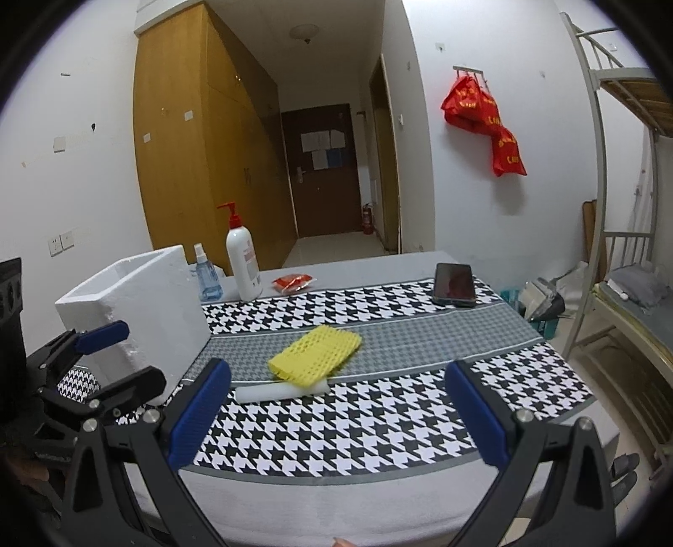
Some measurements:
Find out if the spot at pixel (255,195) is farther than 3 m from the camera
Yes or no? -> No.
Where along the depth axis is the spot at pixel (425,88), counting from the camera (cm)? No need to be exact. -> 101 cm.
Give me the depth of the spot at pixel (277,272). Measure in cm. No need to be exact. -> 62 cm.
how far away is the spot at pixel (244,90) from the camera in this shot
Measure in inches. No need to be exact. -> 70 in.
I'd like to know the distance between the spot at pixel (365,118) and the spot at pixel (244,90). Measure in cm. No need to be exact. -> 182 cm.
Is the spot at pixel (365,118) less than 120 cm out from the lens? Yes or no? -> No.
